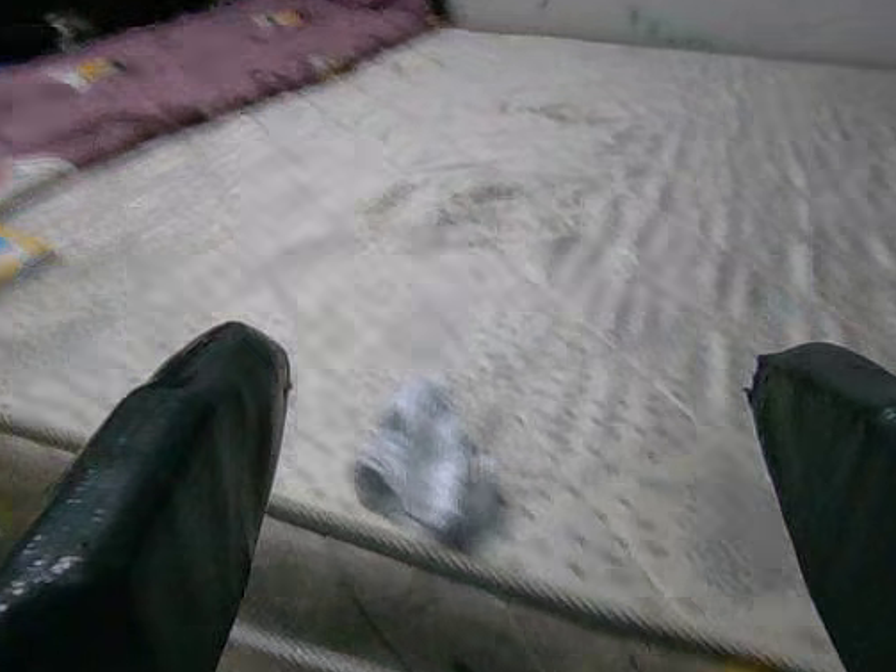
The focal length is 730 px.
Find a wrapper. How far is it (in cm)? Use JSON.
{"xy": [426, 462], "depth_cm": 36.3}
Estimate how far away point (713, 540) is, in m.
0.35
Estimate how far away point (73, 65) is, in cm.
106.4
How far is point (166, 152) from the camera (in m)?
0.83
